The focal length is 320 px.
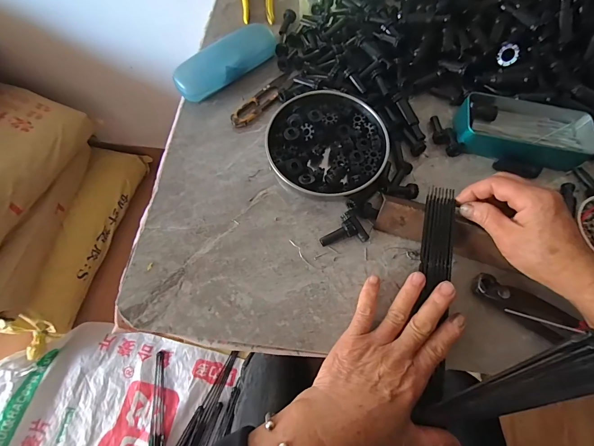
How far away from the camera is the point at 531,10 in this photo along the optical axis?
44.7 centimetres

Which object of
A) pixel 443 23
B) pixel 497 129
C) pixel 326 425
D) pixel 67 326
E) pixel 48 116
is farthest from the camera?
pixel 67 326

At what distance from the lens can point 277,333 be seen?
1.011ft

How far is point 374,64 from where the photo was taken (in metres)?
0.42

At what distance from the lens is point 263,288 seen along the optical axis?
0.32 meters

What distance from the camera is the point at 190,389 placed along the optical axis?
96.2cm

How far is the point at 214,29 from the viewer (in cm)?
47.2

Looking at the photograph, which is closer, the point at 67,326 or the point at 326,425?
the point at 326,425

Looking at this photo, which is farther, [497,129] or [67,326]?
[67,326]

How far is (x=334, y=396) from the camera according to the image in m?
0.26

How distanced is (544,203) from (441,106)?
211 mm

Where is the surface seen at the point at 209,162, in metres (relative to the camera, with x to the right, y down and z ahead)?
(-0.105, -0.072, 0.378)

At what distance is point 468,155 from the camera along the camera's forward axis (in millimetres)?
398

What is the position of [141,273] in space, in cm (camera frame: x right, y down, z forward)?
(-16.1, 5.2, 32.6)

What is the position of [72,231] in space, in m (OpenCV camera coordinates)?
(-0.712, 0.026, 1.001)

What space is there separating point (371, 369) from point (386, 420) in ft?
0.13

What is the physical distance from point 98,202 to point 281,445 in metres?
1.10

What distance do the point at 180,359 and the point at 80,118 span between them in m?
0.79

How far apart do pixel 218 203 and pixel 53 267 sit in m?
0.87

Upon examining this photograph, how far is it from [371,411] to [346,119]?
0.31 m

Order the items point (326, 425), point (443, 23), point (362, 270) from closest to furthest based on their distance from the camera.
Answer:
1. point (326, 425)
2. point (362, 270)
3. point (443, 23)

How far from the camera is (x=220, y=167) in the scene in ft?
1.24
